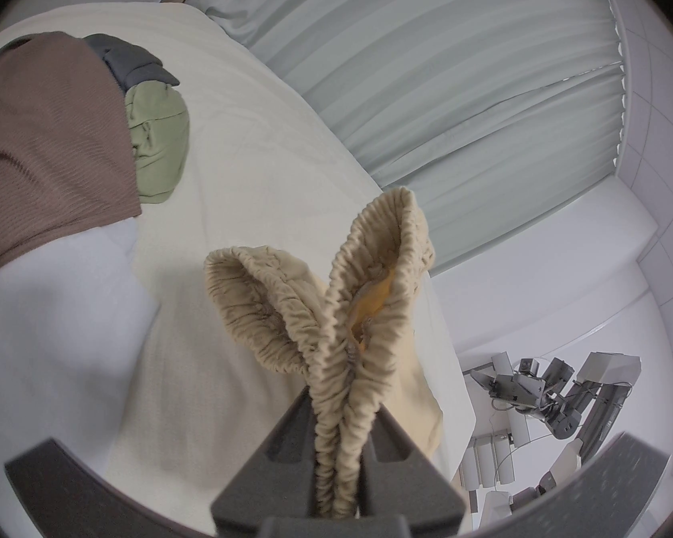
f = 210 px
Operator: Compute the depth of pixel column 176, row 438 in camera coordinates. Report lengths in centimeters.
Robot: I'd say 8.4 cm.
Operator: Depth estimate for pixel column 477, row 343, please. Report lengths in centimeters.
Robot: About 195.4 cm.
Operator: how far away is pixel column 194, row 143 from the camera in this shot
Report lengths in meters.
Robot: Around 0.196 m.
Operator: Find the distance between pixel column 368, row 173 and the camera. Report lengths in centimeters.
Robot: Roughly 124.9 cm from the viewpoint.
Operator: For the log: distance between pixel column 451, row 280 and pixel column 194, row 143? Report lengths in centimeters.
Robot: About 236.9 cm.
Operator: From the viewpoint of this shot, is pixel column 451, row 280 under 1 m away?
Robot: no
